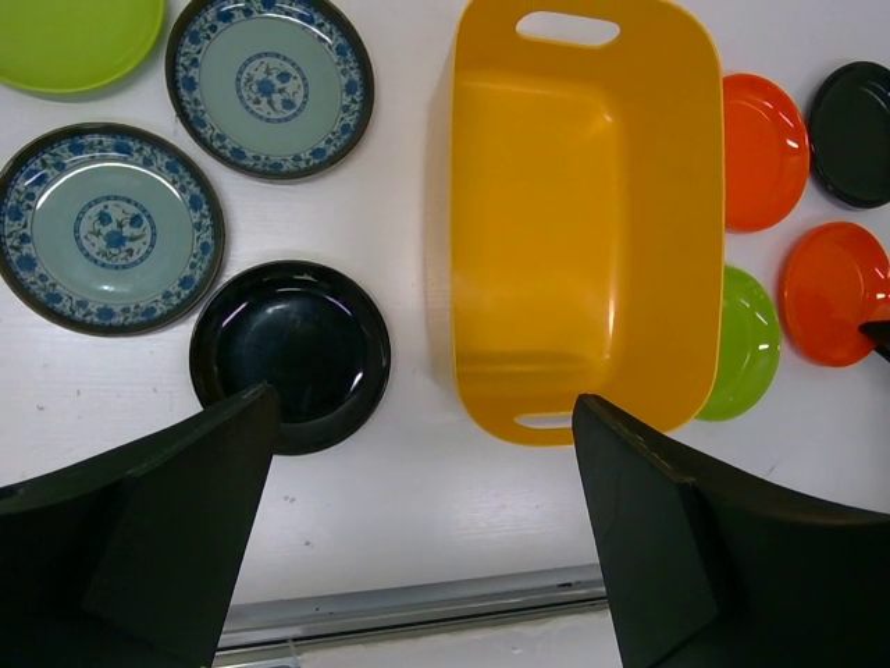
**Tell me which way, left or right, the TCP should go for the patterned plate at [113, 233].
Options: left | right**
left

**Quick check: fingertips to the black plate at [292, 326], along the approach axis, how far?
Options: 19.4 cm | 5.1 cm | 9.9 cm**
19.4 cm

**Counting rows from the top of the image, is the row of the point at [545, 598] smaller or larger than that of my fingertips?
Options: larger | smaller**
larger

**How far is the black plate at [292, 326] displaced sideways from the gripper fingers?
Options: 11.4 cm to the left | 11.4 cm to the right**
11.4 cm to the left

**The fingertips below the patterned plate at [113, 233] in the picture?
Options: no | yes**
yes

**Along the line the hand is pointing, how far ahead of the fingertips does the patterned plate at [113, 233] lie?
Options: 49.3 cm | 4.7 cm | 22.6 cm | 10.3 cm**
22.6 cm

